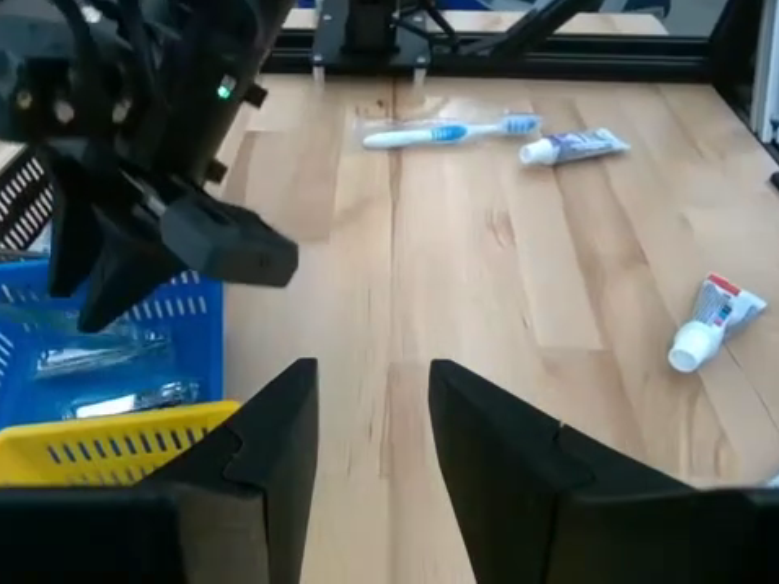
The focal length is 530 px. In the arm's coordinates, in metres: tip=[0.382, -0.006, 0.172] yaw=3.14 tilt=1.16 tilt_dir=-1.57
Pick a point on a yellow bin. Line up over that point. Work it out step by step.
Yellow bin: at (90, 452)
Going straight down, the gripper lands: below the image
Gap right in the image: about -0.124 m
Gap up in the image: about 0.062 m
Image right, in the arm's axes = (cos(yaw), sin(yaw)) = (cos(3.14), sin(3.14)) = (-1.000, 0.002)
Image up, in the arm's axes = (-sin(yaw), cos(yaw)) = (-0.002, -1.000)
Move = gap right * image right + gap up * image up = -0.124 * (-1.000, 0.002) + 0.062 * (-0.002, -1.000) = (0.124, -0.062) m
Goal = tip + move = (0.382, -0.006) + (0.124, -0.062) = (0.506, -0.068) m
Distance to move = sqrt(0.124^2 + (-0.062)^2) = 0.139 m
Lined up already (within 0.02 m)? 0.139 >= 0.02, so no
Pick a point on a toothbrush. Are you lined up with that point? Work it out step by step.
Toothbrush: at (517, 124)
Going straight down, the gripper lands: below the image
Gap right in the image: about 0.160 m
Gap up in the image: about 0.387 m
Image right, in the arm's axes = (cos(yaw), sin(yaw)) = (cos(3.14), sin(3.14)) = (-1.000, 0.002)
Image up, in the arm's axes = (-sin(yaw), cos(yaw)) = (-0.002, -1.000)
Move = gap right * image right + gap up * image up = 0.160 * (-1.000, 0.002) + 0.387 * (-0.002, -1.000) = (-0.161, -0.387) m
Goal = tip + move = (0.382, -0.006) + (-0.161, -0.387) = (0.221, -0.393) m
Distance to move = sqrt((-0.161)^2 + (-0.387)^2) = 0.419 m
Lined up (within 0.02 m)? 0.419 >= 0.02, so no
